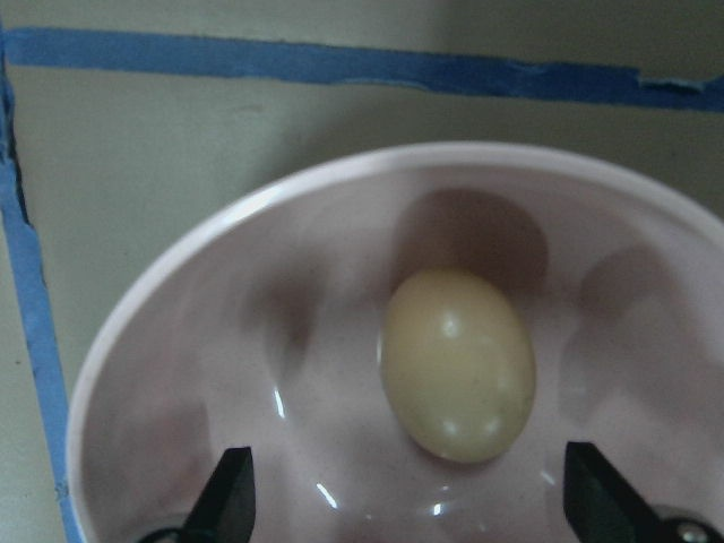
- To line the hand up with the pink bowl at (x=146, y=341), how far left or right, and how far up or down?
- Needs 66 millimeters left and 44 millimeters up to point at the pink bowl.
- Which way should I jog the tool to line it up with the egg, left or right?
- Right!
- Quick one: in the hand's frame, is the egg up or down from the tool line, and how far?
- You need 37 millimeters up.
